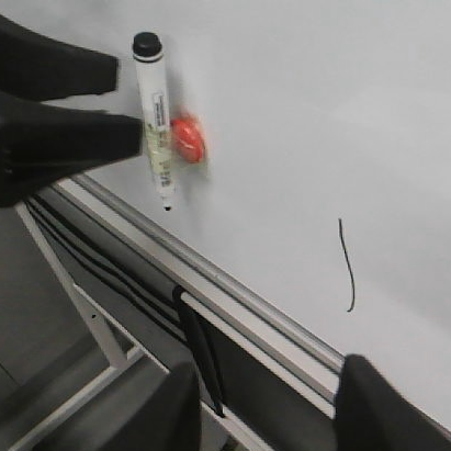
| the marker pen at (147, 43) sideways distance from gripper | 6.0 centimetres to the left |
| forward distance from the jaw tips along the gripper's pointing direction to the marker pen at (147, 43) | 19.0 centimetres |
